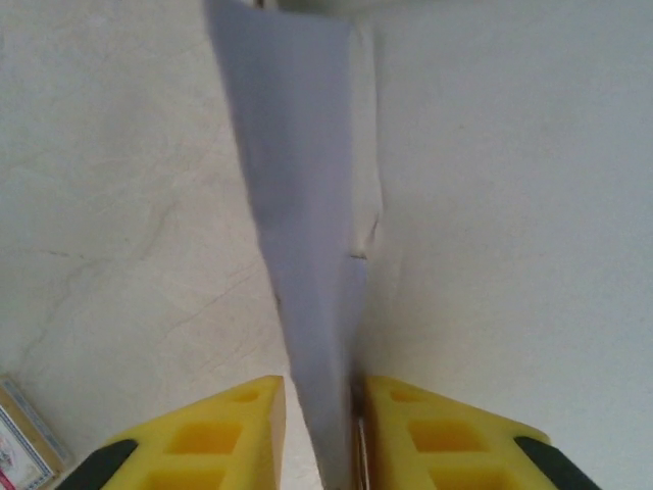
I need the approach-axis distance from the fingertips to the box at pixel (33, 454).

5.5 cm or so.

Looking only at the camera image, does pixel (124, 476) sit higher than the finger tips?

No.

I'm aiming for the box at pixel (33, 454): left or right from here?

Going by the photo, left.

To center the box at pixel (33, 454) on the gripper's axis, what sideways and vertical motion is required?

Shift 13.3 cm left and 9.5 cm down.

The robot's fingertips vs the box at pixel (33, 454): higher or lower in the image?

In the image, the robot's fingertips appear higher than the box at pixel (33, 454).

